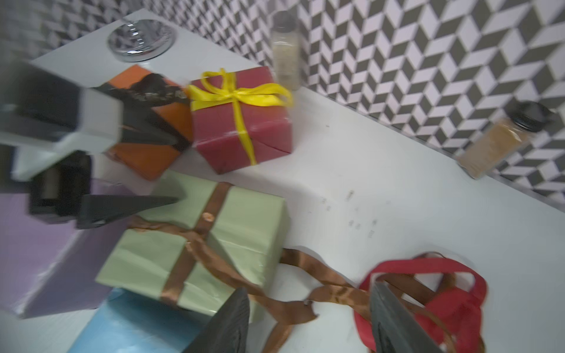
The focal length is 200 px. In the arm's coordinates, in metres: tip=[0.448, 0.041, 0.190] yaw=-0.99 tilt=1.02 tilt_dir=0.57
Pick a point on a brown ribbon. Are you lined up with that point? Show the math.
Brown ribbon: pixel (291, 313)
Spot straight below the gripper: (288, 305)
Error right in the image ≈ 0.003 m
Error up in the image ≈ -0.008 m
Image right, in the arm's axes = (cos(yaw), sin(yaw)) = (cos(-0.99), sin(-0.99)) = (0.549, -0.836)
Image up, in the arm's axes = (-sin(yaw), cos(yaw)) = (0.836, 0.549)
Move = error right × image right + error up × image up = 0.003 × (0.549, -0.836) + (-0.008) × (0.836, 0.549) = (-0.005, -0.007) m
Goal = tip + move = (0.448, 0.041) + (-0.005, -0.007) = (0.443, 0.034) m
Length of the move = √((-0.005)² + (-0.007)²) = 0.009 m
Lined up (within 0.02 m)? 0.009 < 0.02, so yes
